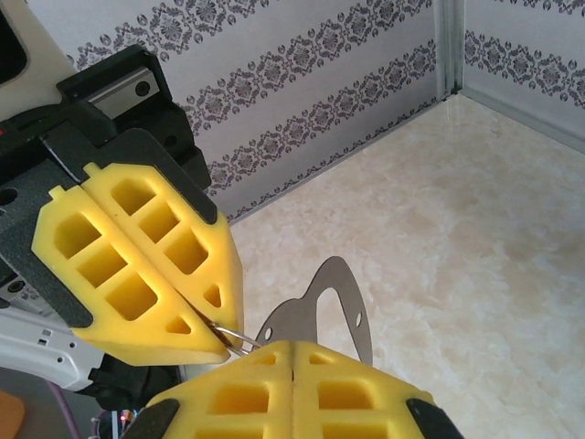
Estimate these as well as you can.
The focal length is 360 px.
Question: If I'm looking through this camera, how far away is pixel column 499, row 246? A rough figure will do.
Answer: 51 centimeters

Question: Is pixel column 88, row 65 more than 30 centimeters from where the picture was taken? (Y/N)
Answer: Y

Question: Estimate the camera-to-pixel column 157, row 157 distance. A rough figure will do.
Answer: 11 centimeters

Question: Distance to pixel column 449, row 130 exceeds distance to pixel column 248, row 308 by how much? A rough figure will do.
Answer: 11 centimeters

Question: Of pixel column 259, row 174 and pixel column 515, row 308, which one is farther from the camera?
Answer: pixel column 259, row 174

